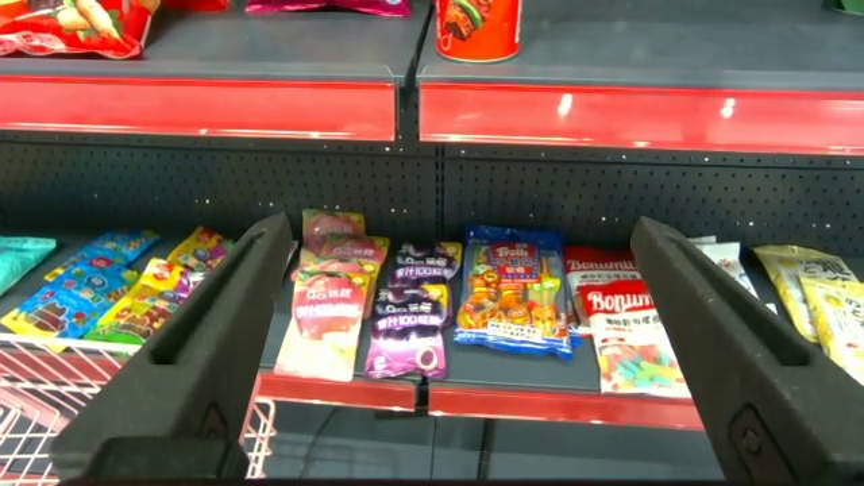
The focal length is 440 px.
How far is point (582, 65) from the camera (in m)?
0.310
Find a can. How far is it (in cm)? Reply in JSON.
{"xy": [478, 22], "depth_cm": 31.1}
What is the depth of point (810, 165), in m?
0.645
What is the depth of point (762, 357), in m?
0.082
